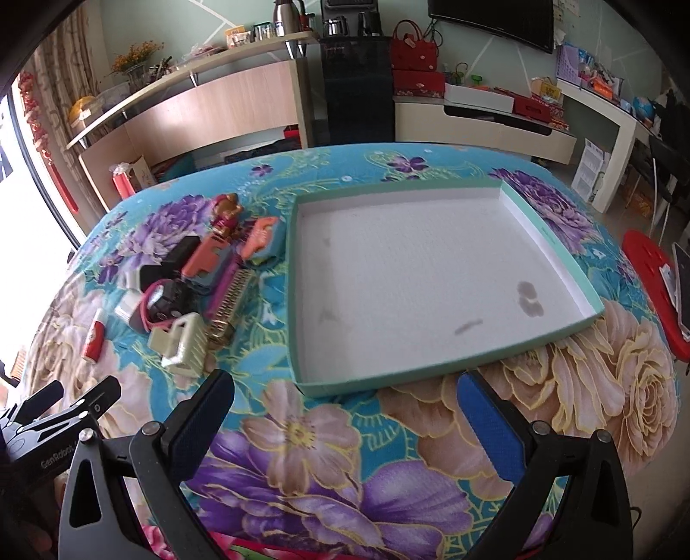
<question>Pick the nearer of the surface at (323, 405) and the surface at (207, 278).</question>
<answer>The surface at (323, 405)</answer>
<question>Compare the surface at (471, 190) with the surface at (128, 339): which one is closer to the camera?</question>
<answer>The surface at (128, 339)</answer>
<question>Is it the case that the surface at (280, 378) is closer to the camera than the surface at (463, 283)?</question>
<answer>Yes</answer>
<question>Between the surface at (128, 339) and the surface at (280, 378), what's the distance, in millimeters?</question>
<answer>200 mm</answer>
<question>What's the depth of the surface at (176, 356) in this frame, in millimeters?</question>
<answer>178 mm</answer>
